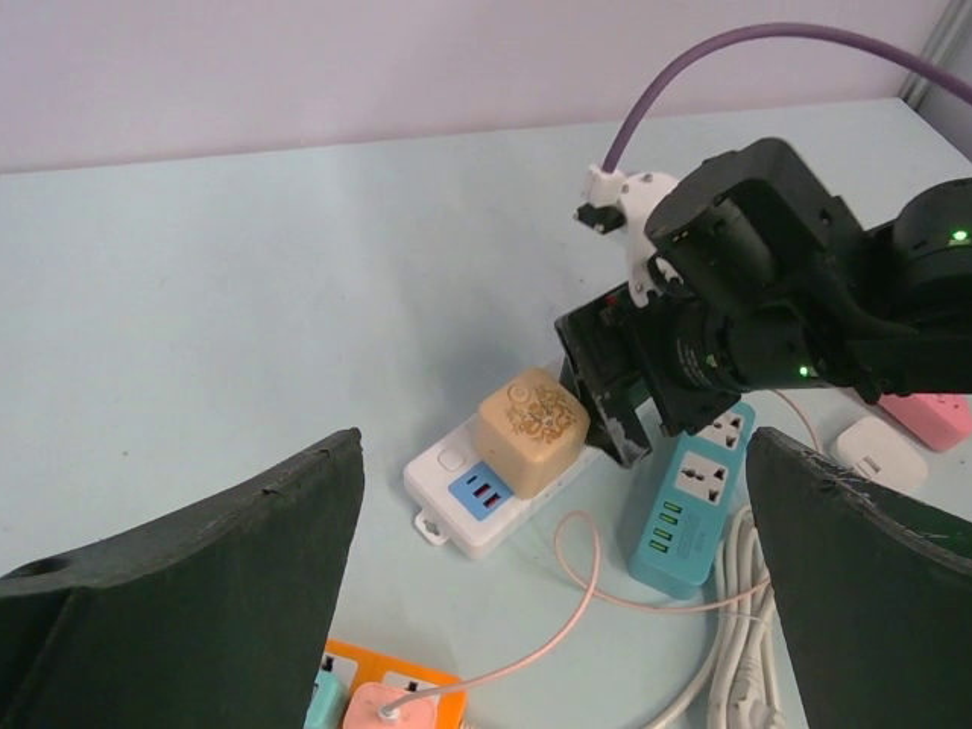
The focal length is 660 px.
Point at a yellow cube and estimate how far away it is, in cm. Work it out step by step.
Location: (530, 429)
Opposite edges: (491, 467), (568, 393)
Apparent size = sqrt((568 - 491)^2 + (467 - 393)^2) = 107 px
Actual size ≈ 6.9 cm
Depth = focal length * actual size / apparent size = 660 * 6.9 / 107 = 42.6 cm
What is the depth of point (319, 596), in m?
0.12
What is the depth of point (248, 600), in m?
0.09
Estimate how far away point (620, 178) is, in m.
0.37
